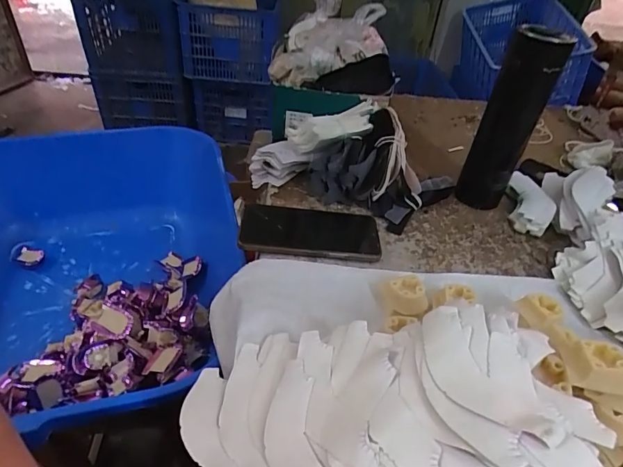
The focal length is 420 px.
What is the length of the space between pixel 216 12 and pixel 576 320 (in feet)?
5.01

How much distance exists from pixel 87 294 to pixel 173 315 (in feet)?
0.69

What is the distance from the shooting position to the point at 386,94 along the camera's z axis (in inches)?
25.02

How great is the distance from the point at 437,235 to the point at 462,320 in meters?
0.24

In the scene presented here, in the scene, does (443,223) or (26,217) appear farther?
(26,217)

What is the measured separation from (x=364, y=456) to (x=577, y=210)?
1.539 feet

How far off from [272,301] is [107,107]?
1.79m

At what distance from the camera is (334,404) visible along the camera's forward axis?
11.51 inches

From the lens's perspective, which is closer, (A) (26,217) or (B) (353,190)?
(B) (353,190)

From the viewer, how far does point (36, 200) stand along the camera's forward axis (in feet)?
2.68

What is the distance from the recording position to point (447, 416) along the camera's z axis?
0.839 ft

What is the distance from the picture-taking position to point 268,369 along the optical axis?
346 millimetres

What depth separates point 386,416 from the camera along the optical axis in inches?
10.55

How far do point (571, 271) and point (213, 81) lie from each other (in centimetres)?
164.8

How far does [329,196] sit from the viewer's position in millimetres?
555

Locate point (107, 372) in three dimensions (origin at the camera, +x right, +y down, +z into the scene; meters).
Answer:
(-0.261, 0.177, 0.536)

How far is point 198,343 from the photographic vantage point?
0.61 meters

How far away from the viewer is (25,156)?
0.80m

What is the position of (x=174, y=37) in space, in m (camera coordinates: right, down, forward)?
(-0.519, -0.740, 1.585)

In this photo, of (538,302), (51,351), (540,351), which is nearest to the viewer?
(540,351)

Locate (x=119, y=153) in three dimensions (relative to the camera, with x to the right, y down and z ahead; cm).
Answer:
(-37.6, -15.6, 82.2)

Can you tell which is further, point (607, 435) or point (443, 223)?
point (443, 223)

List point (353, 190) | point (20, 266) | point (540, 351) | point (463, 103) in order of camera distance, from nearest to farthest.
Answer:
point (540, 351), point (353, 190), point (20, 266), point (463, 103)
